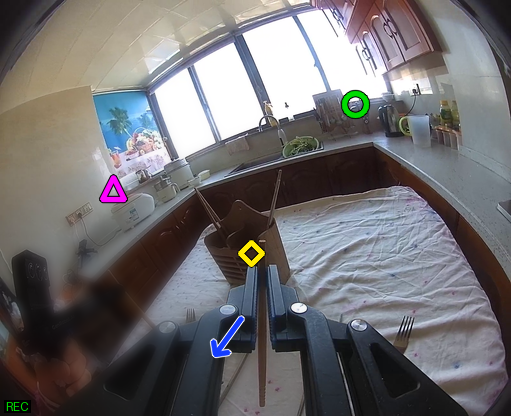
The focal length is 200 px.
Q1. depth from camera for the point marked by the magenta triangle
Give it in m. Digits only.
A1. 1.395

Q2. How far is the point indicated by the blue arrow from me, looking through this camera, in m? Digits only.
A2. 0.056

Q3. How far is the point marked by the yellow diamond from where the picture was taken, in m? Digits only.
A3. 0.354

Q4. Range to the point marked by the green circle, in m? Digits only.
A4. 1.287

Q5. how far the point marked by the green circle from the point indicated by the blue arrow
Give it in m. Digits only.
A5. 1.777

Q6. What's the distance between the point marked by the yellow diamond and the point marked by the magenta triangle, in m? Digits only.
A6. 1.698

